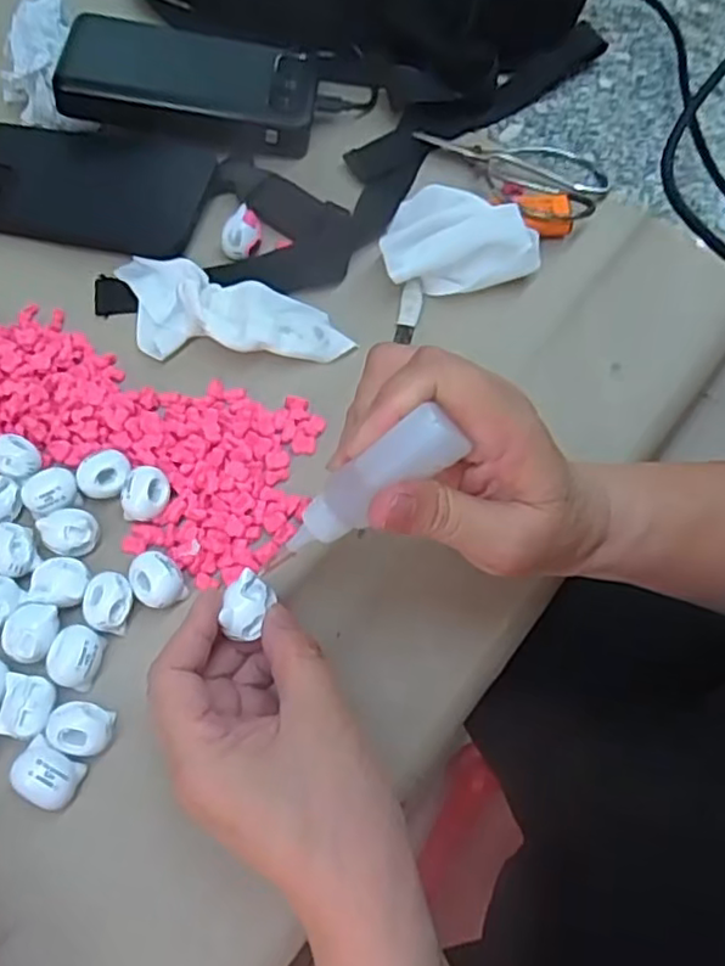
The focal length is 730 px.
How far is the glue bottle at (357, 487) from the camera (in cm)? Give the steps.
Edge pixels: (267, 567), (459, 429)
Physical span ≈ 8.4 cm
Apparent span = √((459 − 267)² + (567 − 429)²) = 236 px
Depth = focal length × physical span / apparent span = 730 × 8.4 / 236 = 26.0 cm
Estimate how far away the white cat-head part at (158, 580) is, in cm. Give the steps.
Edge pixels: (139, 553), (171, 606)
Physical span ≈ 2.7 cm
Apparent span = √((171 − 139)² + (606 − 553)²) = 62 px
Depth = focal length × physical span / apparent span = 730 × 2.7 / 62 = 31.8 cm
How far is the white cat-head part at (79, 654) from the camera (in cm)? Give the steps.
Edge pixels: (88, 626), (61, 687)
Physical span ≈ 2.8 cm
Apparent span = √((88 − 61)² + (687 − 626)²) = 67 px
Depth = focal length × physical span / apparent span = 730 × 2.8 / 67 = 30.5 cm
